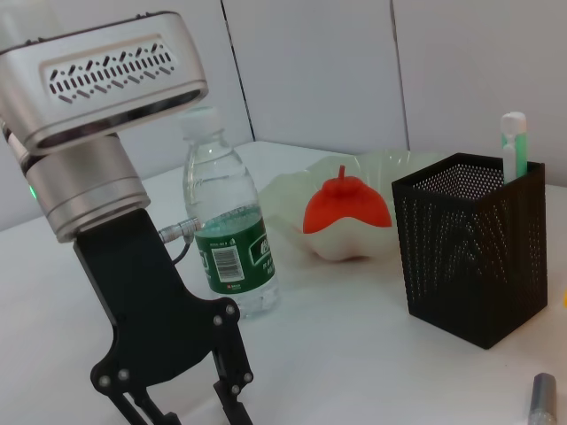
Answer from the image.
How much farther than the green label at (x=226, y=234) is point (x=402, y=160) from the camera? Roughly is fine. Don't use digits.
Nineteen centimetres.
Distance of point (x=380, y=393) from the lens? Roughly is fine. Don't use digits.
Thirty-four centimetres.
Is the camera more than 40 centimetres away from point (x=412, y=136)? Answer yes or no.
Yes.
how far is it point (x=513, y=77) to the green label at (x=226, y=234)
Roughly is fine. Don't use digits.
Thirty-eight centimetres.
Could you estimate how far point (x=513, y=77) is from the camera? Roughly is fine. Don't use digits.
Sixty centimetres.
